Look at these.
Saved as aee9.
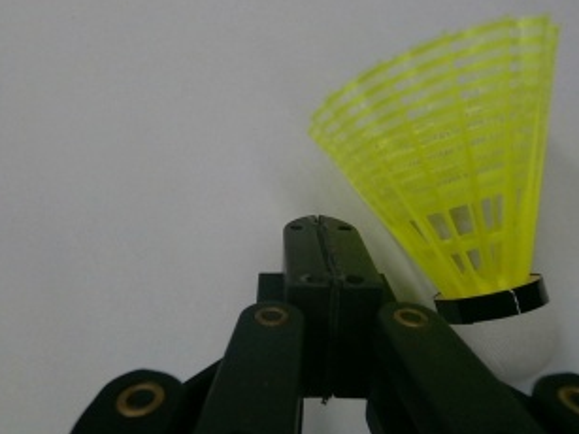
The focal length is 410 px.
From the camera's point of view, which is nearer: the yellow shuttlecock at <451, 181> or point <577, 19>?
The yellow shuttlecock at <451, 181>.
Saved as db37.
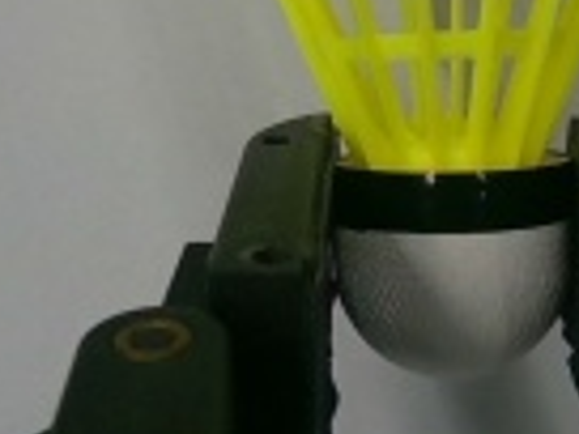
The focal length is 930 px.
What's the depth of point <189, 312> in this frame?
About 74 millimeters.
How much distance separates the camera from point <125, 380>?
About 67 millimeters.
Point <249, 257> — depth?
About 75 millimeters.
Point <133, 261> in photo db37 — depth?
About 146 millimeters.
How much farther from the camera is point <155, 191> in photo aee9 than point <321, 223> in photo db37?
60 millimeters.
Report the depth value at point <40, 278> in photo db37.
About 148 millimeters.
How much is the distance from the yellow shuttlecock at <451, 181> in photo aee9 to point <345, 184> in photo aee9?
About 46 millimeters.
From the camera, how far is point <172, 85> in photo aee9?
About 157 millimeters.
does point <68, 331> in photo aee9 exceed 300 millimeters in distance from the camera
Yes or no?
No.
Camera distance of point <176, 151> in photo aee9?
About 146 millimeters.
